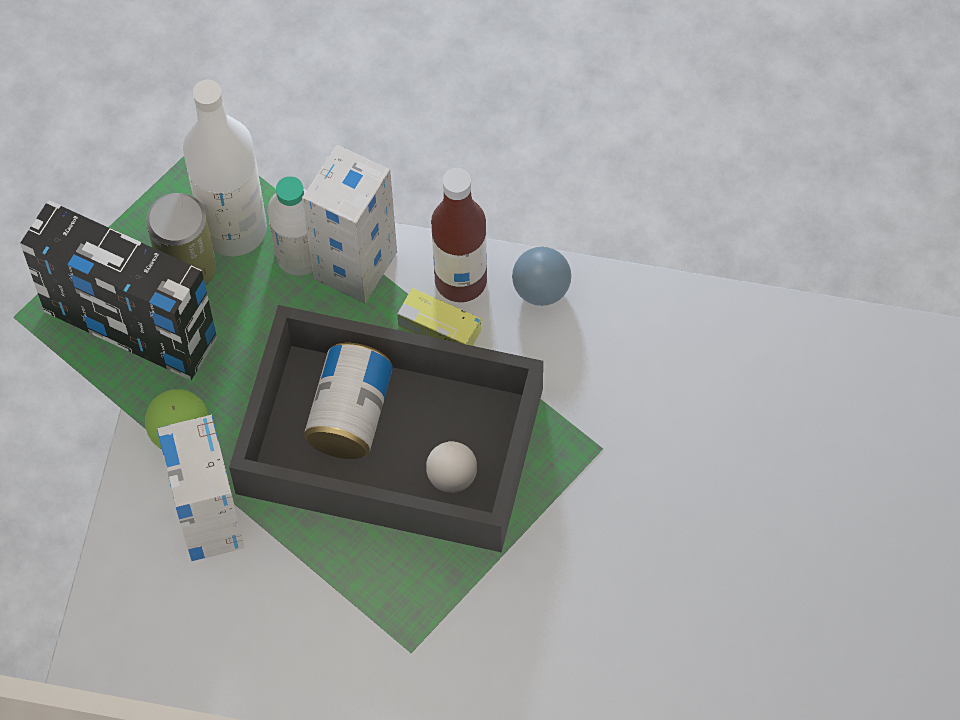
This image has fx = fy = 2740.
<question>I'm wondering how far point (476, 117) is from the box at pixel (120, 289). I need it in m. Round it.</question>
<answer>1.3 m</answer>
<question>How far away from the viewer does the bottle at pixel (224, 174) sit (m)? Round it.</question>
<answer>3.0 m</answer>
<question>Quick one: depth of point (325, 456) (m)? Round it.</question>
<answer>3.0 m</answer>
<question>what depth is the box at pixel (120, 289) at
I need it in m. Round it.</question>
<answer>2.9 m</answer>
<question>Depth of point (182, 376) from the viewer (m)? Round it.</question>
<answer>3.1 m</answer>
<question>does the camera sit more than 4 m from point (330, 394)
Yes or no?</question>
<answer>no</answer>
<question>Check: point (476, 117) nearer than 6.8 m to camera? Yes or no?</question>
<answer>yes</answer>
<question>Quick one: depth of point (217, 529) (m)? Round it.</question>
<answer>2.9 m</answer>
